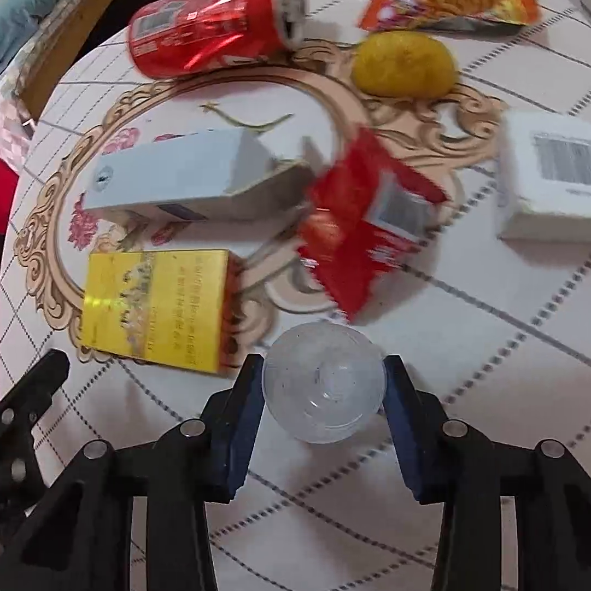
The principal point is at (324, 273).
xyz of the red packet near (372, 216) relative to the camera, in cm, axes x right, y down, z forward. -> (1.6, -2.0, 10.9)
